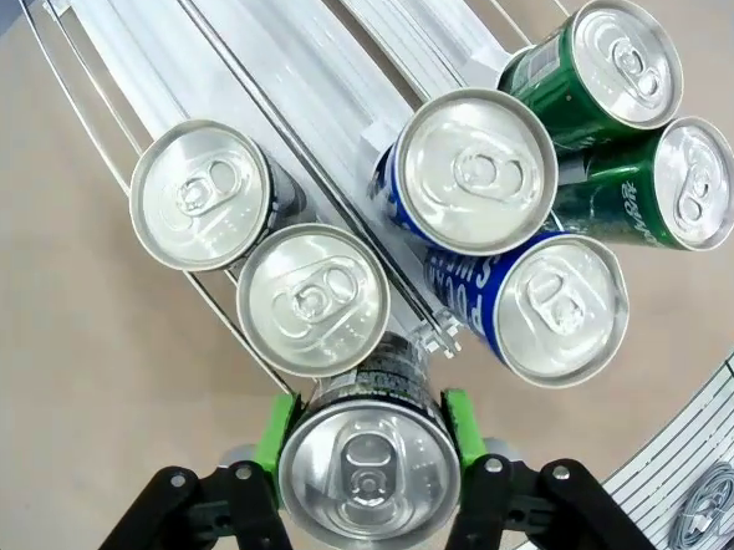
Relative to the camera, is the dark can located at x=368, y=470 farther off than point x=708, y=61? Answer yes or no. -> no
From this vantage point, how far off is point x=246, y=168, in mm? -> 144
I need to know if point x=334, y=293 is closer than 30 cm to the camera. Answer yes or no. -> yes
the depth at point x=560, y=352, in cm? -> 14.0
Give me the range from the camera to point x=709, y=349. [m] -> 0.298
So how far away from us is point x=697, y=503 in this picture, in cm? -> 46.0
